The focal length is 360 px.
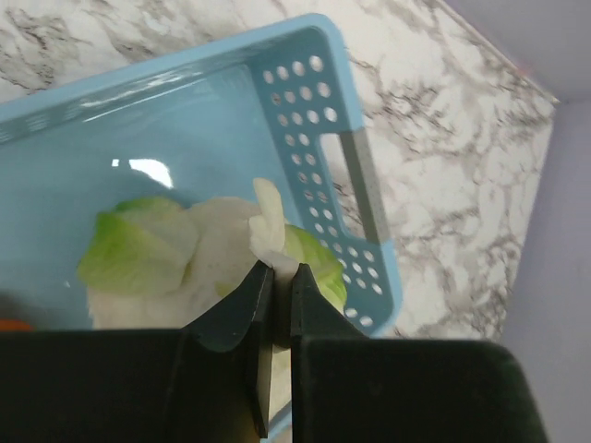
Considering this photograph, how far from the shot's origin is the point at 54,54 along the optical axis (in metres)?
0.189

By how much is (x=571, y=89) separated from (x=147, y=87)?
618 mm

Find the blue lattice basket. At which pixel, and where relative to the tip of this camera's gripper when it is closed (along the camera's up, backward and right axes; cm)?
(362, 180), offset (4.7, -7.6, 4.6)

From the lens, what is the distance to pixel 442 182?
41.9 cm

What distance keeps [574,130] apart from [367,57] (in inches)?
17.95

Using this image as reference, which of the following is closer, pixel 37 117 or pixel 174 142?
pixel 37 117

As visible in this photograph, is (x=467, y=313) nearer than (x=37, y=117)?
No

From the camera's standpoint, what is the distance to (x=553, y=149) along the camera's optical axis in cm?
58.7

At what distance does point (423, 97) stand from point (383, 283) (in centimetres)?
21.7

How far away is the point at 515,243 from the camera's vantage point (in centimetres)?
56.7

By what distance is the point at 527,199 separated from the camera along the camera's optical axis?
563 mm

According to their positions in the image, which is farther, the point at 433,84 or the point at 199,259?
the point at 433,84

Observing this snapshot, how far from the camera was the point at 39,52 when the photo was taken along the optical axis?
18.5 cm

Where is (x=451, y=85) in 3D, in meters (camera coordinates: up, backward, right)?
(0.155, -0.395, 0.169)

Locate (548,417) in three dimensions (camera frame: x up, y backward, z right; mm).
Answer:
(-302, -563, 395)

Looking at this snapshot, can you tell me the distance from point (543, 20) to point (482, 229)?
25.1cm

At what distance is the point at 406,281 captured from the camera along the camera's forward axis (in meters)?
0.412

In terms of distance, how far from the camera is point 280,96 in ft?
0.795
